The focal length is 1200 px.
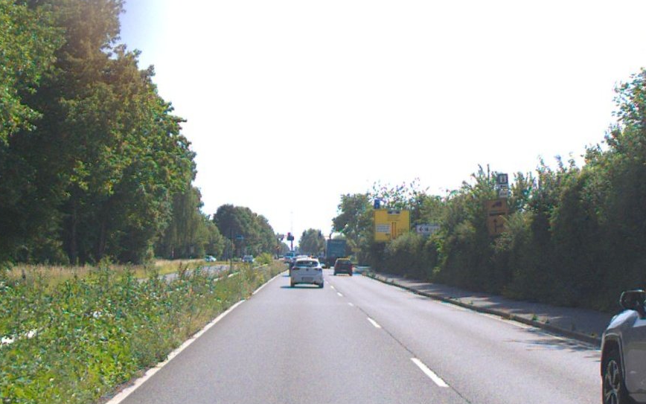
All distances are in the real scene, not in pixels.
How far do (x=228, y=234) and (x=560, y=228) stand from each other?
20593 mm

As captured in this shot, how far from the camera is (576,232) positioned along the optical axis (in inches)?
1451

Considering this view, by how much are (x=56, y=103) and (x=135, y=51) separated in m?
8.76

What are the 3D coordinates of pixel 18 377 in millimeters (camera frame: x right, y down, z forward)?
(-2446, 1346, 9614)

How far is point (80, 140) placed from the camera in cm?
5504

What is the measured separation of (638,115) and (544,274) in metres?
13.8

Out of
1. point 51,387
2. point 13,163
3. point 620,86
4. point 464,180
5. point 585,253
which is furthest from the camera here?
point 464,180

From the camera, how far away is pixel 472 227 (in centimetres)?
5686

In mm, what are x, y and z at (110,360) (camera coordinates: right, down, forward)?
(-2384, 1696, 13399)

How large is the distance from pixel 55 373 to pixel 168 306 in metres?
11.0

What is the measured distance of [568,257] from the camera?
38282 millimetres

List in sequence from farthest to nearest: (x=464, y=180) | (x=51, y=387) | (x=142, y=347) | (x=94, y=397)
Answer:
(x=464, y=180), (x=142, y=347), (x=94, y=397), (x=51, y=387)

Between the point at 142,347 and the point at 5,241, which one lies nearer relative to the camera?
the point at 142,347

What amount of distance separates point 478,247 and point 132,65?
2182cm

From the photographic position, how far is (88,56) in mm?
57054

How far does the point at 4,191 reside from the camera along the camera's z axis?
179 ft

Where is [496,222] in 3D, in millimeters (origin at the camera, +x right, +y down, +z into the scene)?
(7429, 854, 51690)

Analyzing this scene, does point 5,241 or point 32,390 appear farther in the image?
point 5,241

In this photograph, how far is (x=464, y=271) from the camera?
56474mm

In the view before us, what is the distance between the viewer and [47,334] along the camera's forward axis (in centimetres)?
1276

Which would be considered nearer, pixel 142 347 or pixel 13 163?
pixel 142 347

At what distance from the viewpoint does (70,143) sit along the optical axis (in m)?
55.8

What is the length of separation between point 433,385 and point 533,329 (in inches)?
518
